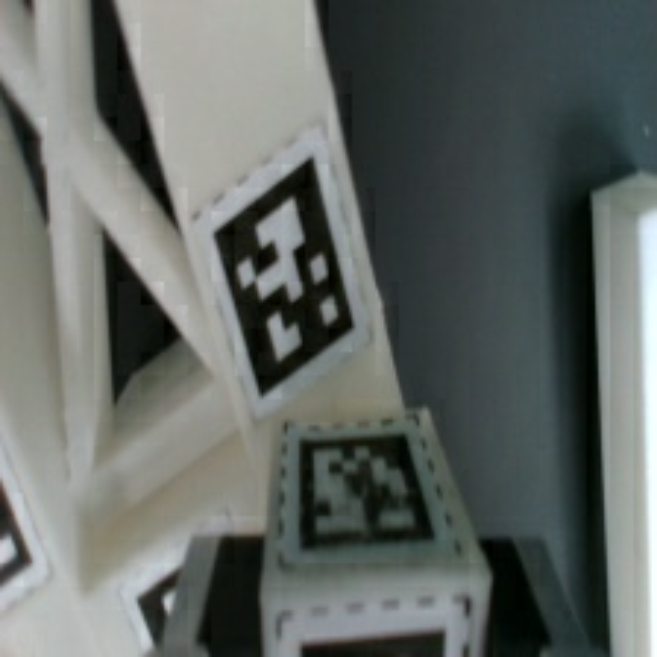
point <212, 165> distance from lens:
8 centimeters
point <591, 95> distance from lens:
18 centimeters
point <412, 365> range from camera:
20 centimeters
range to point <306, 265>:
9 centimeters
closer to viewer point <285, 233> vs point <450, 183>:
point <285, 233>
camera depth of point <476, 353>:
20 centimeters
